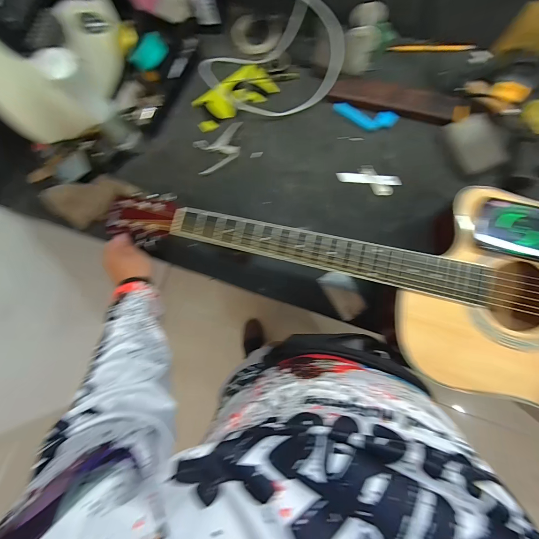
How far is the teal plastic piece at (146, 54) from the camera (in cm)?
51.3
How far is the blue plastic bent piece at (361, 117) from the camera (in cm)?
52.3
